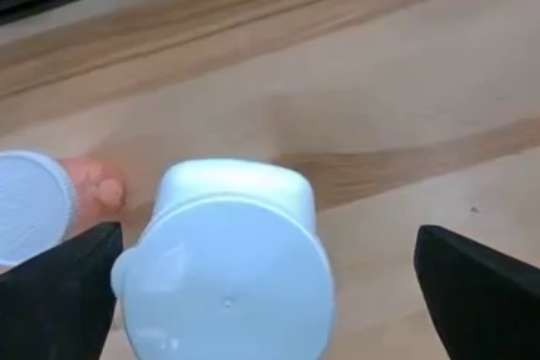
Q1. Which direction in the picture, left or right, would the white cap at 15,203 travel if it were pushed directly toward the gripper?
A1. Right

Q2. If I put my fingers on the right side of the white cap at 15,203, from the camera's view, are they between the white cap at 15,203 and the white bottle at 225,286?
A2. Yes

